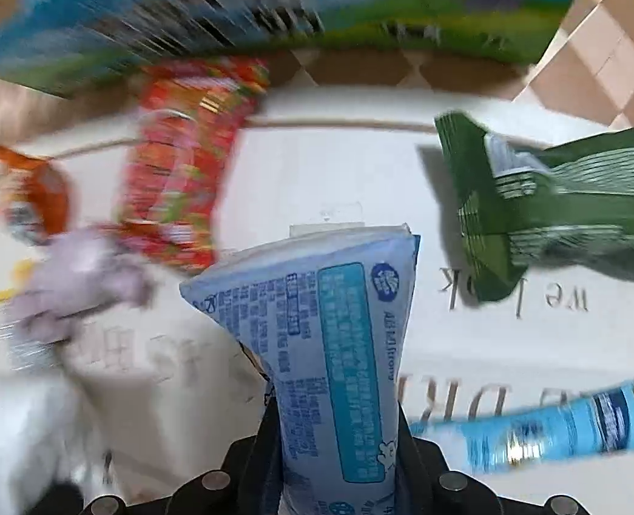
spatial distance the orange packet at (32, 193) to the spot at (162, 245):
5.1 inches
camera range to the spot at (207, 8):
6.6 inches
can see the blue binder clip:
nope
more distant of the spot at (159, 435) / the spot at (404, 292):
the spot at (159, 435)
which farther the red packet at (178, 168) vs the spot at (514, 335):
the red packet at (178, 168)
